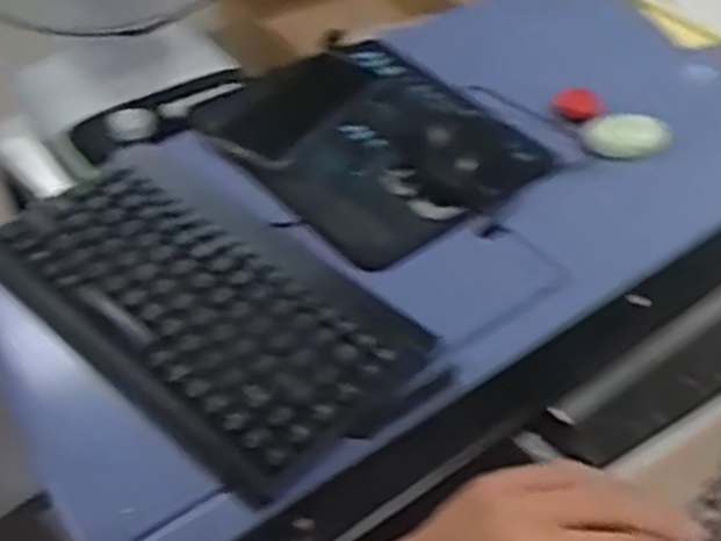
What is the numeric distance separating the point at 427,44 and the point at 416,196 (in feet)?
0.786

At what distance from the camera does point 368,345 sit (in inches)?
21.74

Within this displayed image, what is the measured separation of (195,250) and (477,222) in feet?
0.683

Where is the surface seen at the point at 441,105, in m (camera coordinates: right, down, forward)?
(0.067, -0.137, 0.751)

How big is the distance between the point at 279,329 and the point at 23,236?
0.652 feet

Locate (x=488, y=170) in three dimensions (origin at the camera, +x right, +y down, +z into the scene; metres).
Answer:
(0.098, -0.077, 0.693)

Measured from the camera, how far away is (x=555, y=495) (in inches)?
14.81

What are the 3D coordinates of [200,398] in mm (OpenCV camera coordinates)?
(-92, 74, 526)

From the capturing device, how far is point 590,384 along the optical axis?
56.5 centimetres

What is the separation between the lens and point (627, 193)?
0.702 metres

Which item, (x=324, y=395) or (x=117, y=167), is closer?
(x=324, y=395)

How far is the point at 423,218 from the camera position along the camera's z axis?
0.672 metres

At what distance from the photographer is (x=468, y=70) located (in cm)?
83.4

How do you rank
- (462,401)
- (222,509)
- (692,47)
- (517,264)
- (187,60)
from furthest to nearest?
(187,60) > (692,47) > (517,264) > (462,401) > (222,509)

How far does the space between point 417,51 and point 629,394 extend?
436 mm

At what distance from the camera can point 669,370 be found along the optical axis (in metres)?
0.570

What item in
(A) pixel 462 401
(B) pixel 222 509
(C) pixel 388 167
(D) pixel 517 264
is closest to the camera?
(B) pixel 222 509

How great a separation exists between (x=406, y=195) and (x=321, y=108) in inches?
5.09

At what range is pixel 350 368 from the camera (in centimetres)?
53.7

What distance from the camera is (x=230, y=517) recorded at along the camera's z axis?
19.66 inches

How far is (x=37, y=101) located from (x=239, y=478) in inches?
33.68

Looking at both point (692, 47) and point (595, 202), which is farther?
point (692, 47)

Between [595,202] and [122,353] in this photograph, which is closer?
[122,353]
